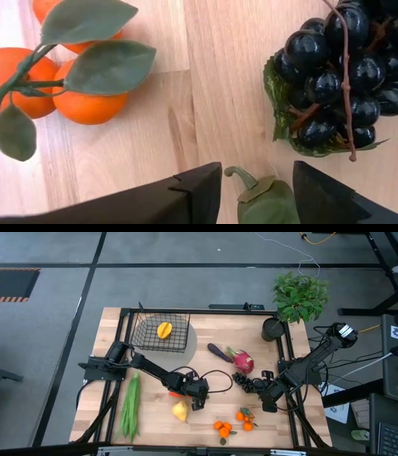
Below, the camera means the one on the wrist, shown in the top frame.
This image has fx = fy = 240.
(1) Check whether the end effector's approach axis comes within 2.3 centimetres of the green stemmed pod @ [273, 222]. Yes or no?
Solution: No
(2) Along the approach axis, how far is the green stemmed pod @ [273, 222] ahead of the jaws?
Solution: 0.5 inches
